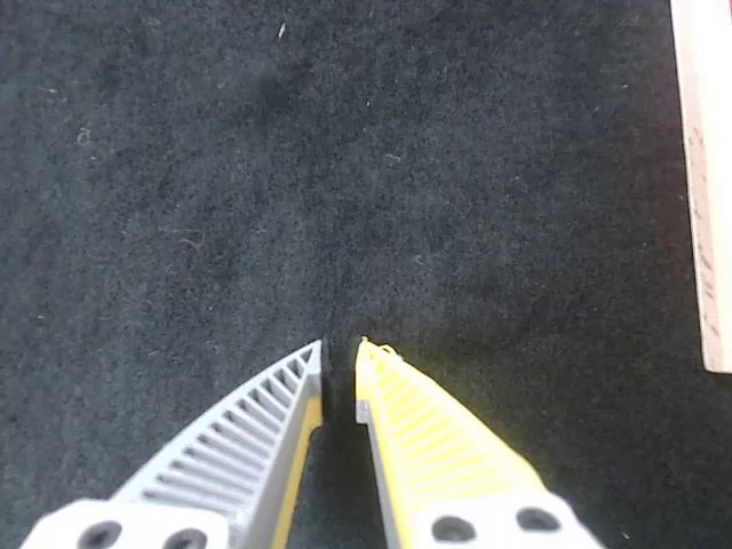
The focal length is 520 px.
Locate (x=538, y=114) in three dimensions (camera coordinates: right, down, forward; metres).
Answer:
(0.051, -0.042, 0.144)

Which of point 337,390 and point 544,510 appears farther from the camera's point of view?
point 337,390

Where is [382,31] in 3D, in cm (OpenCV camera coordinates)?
(0.8, -6.7, 14.9)

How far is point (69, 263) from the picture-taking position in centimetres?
14.6

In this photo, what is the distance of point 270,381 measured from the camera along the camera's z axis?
11.2 centimetres

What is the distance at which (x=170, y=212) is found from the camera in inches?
5.77

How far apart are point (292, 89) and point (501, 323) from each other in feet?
0.287

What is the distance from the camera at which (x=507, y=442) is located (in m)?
0.134

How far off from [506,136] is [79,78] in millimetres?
124

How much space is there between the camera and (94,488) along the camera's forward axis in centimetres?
13.4

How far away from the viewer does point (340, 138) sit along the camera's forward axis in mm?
146

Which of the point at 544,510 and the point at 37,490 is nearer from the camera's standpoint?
the point at 544,510

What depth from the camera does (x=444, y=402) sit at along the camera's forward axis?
0.333ft

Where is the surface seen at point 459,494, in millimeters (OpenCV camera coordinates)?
(16, 35, 80)

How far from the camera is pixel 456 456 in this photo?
0.088 metres

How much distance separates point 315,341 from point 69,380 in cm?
6.8

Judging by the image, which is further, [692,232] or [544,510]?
[692,232]

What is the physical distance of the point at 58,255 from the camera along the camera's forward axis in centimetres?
14.7

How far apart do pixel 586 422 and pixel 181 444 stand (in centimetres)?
10.0

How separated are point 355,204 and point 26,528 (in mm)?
123

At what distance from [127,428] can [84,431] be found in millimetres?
12
